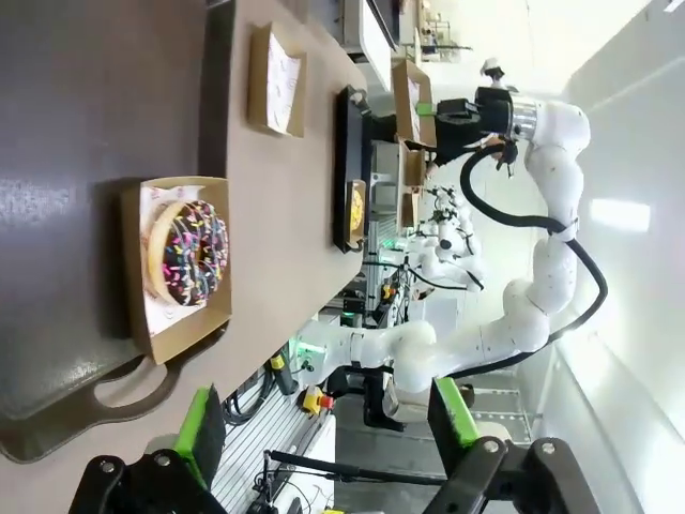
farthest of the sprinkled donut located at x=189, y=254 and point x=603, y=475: point x=603, y=475
